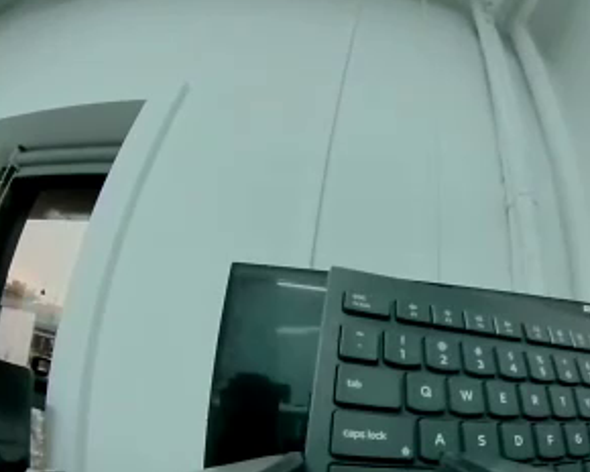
Along the viewing direction, how far away is the keyboard at <527, 393>?
Answer:
8.2 cm
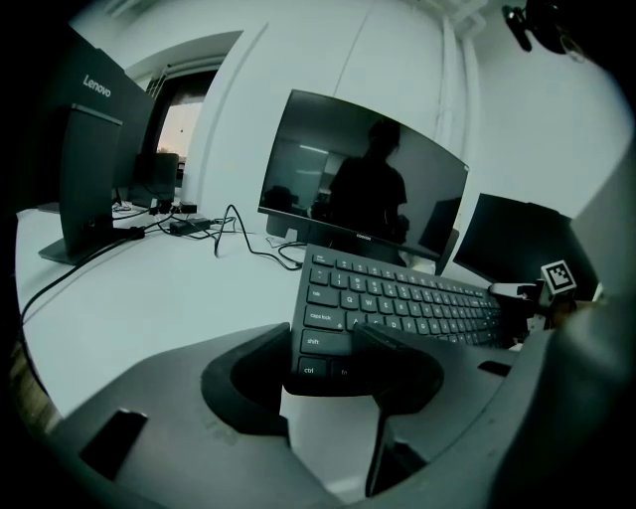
Along the viewing direction, how far away is the surface at <306, 125>?
Answer:
32.3 cm
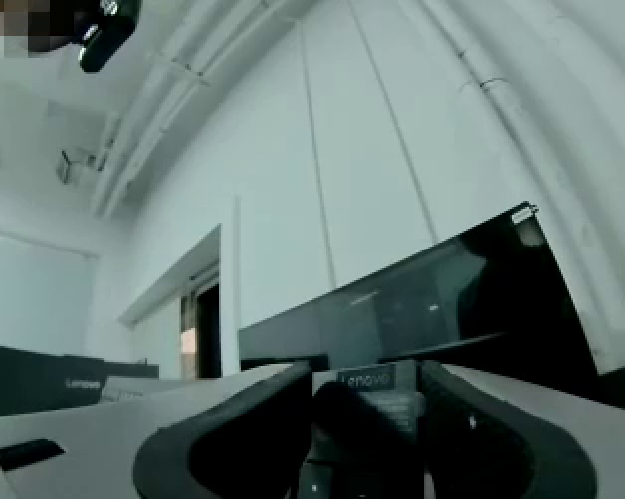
Along the viewing direction, how far away is the surface at <142, 177>?
Answer:
287.7 cm
